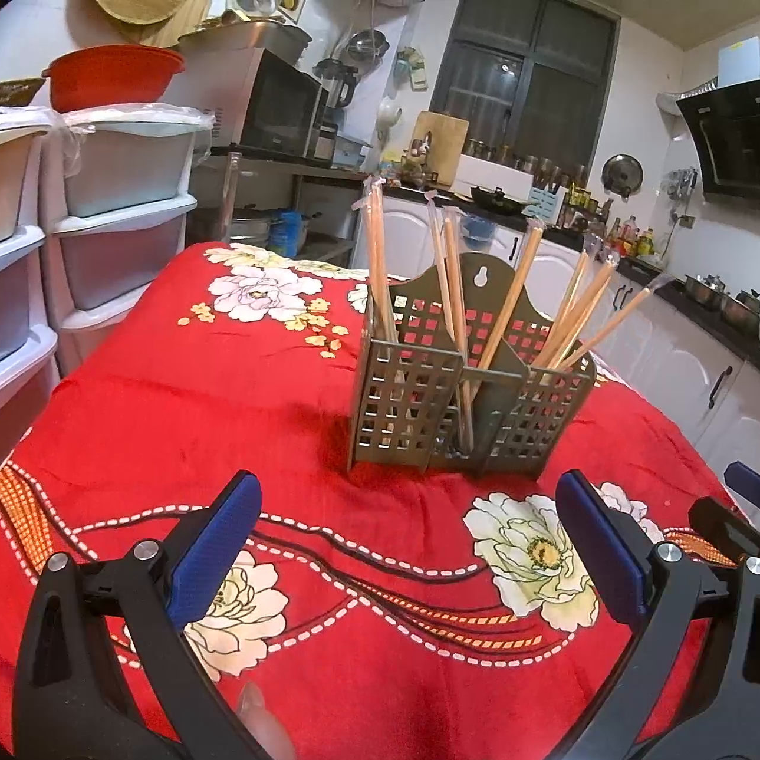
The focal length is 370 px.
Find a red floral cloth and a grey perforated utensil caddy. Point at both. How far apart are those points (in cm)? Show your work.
Red floral cloth: pixel (408, 618), depth ≈ 17.0 cm
Grey perforated utensil caddy: pixel (405, 411), depth ≈ 25.1 cm
Offset in the image plane ≈ 11.1 cm
Depth offset = 25.1 − 17.0 = 8.1 cm
Distance = √(offset in the image plane² + depth offset²) = √(11.1² + 8.1²) = 13.7 cm
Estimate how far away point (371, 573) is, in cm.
19.3
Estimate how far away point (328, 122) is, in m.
1.019
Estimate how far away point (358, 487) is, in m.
0.249
